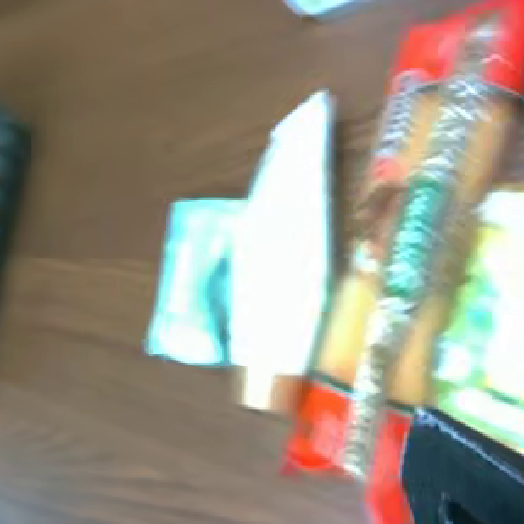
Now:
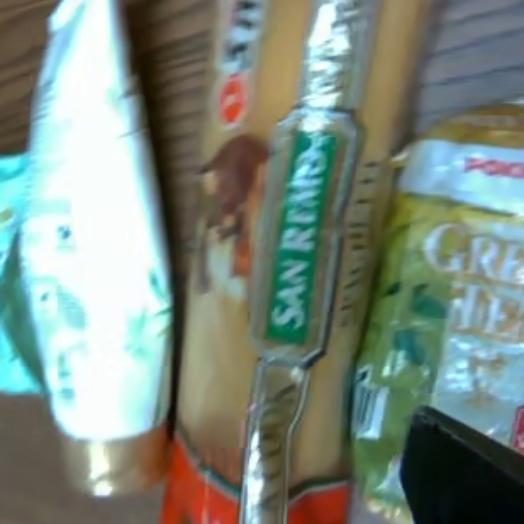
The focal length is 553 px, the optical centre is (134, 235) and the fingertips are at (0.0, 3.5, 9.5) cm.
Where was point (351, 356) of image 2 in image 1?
[438, 319]
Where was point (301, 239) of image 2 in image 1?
[413, 236]
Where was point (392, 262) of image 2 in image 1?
[470, 262]
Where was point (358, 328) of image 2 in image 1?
[446, 300]
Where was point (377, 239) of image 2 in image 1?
[462, 248]
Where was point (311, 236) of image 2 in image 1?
[419, 235]
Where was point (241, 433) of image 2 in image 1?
[359, 351]
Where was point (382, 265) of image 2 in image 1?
[464, 264]
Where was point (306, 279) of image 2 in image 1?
[414, 259]
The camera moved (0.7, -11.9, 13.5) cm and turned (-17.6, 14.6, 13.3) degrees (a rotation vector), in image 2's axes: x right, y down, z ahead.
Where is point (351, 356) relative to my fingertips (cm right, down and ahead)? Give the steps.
In image 1: (438, 319)
Lens distortion: small
With the camera's turn undone = (438, 319) rotated by (17.6, -14.6, -13.3) degrees = (269, 97)
Disparity in y = 97 − 356 = -259 px
Pixels from centre = 97 − 235 = -138 px
Depth = (focal length × move down − pixels from centre × move ahead) / disparity = (553 × (-11.9) − (-138) × 13.5) / (-259) = (-6580.7 − (-1863)) / (-259) = -4717.7 / (-259) = 18.2 cm
Right of the camera = (x − centre x) × depth / focal length = (351 − 134) × 18.2 / 553 = 7.1 cm
Down from the camera = (y − centre y) × depth / focal length = (356 − 235) × 18.2 / 553 = 4.0 cm
Offset = (right, down, depth) − fingertips = (7.1, 4.0, 18.2) − (0.0, 3.5, 9.5) = (7.1, 0.5, 8.7) cm
Is that point where the fingertips would close? no
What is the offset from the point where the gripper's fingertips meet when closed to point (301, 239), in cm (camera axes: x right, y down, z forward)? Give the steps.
In image 1: (413, 236)
Lens distortion: small
With the camera's turn undone = (413, 236) rotated by (17.6, -14.6, -13.3) degrees = (239, 21)
Disparity in y = 21 − 239 = -218 px
Pixels from centre = 21 − 235 = -214 px
Depth = (focal length × move down − pixels from centre × move ahead) / disparity = (553 × (-11.9) − (-214) × 13.5) / (-218) = (-6580.7 − (-2889)) / (-218) = -3691.7 / (-218) = 16.9 cm
Right of the camera = (x − centre x) × depth / focal length = (301 − 134) × 16.9 / 553 = 5.1 cm
Down from the camera = (y − centre y) × depth / focal length = (239 − 235) × 16.9 / 553 = 0.1 cm
Offset = (right, down, depth) − fingertips = (5.1, 0.1, 16.9) − (0.0, 3.5, 9.5) = (5.1, -3.4, 7.4) cm
Is that point where the fingertips would close? no
